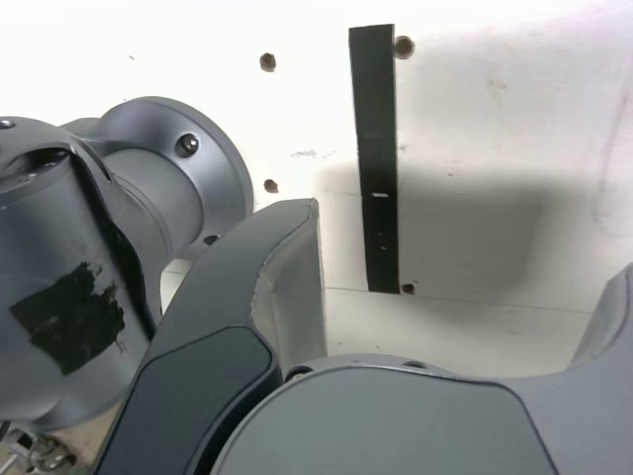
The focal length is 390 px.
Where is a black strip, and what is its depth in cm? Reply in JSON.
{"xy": [370, 42], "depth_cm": 16.9}
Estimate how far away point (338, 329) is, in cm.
27.3
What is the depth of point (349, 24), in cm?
16.8
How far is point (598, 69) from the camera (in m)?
0.15
